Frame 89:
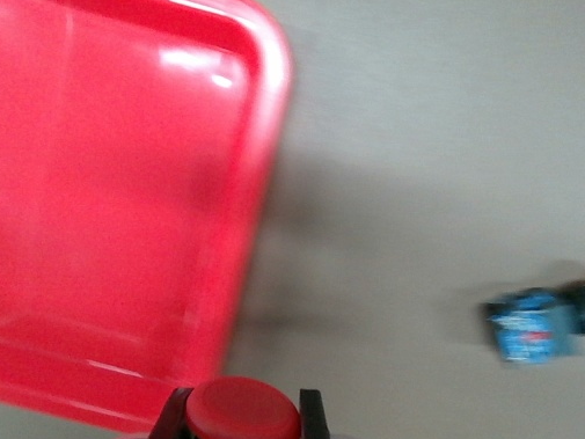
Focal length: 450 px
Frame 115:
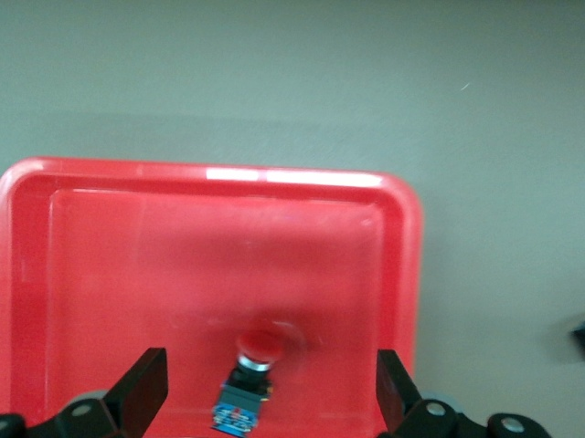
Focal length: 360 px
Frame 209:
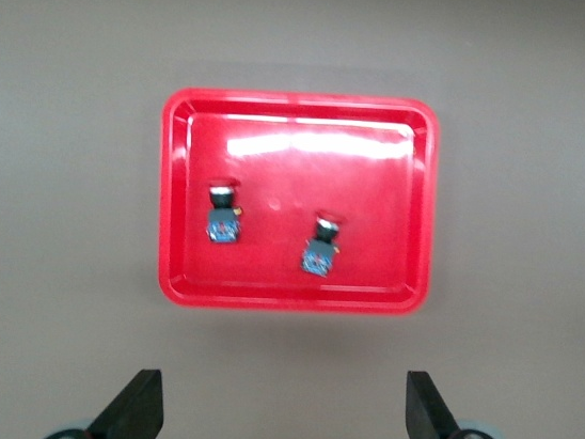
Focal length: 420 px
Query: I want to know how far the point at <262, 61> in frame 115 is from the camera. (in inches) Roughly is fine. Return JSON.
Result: {"value_in": 12}
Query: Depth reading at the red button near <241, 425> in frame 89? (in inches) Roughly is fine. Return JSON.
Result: {"value_in": 5}
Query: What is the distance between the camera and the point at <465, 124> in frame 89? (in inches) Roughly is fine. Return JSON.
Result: {"value_in": 10}
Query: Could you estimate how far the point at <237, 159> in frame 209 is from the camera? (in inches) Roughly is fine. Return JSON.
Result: {"value_in": 21}
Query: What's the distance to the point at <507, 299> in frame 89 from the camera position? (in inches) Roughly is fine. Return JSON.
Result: {"value_in": 11}
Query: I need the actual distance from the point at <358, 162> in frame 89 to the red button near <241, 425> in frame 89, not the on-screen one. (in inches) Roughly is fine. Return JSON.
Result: {"value_in": 7}
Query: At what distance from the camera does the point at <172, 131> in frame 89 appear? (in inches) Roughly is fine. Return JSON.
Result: {"value_in": 10}
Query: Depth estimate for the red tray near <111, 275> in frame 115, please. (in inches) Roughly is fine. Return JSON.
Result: {"value_in": 12}
